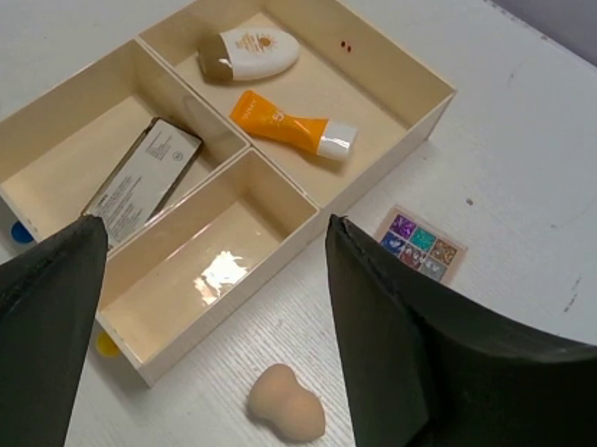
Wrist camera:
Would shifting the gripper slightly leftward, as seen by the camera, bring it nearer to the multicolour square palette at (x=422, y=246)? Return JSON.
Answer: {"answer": "no"}
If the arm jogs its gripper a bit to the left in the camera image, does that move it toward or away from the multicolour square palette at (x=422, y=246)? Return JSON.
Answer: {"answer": "away from"}
